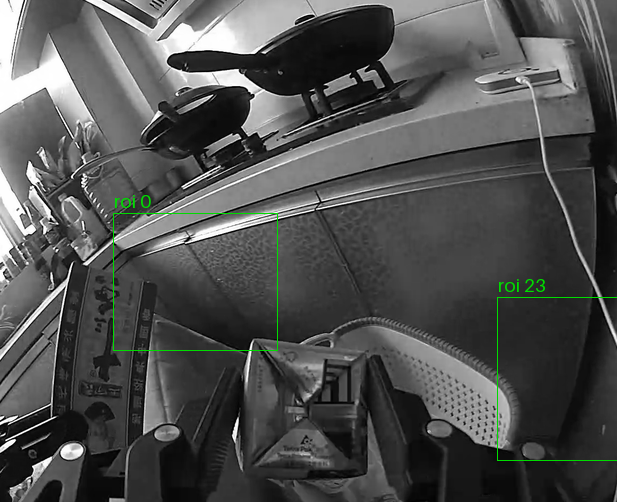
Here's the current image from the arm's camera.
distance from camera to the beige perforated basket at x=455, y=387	0.336 m
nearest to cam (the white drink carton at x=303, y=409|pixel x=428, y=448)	pixel x=428, y=448
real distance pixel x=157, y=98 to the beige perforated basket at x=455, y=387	1.346 m
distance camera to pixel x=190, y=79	1.053 m
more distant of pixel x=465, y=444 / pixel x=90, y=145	pixel x=90, y=145
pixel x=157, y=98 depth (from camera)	1.112 m
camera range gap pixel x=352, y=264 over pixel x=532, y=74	0.253 m
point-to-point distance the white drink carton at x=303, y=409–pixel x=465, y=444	0.054 m
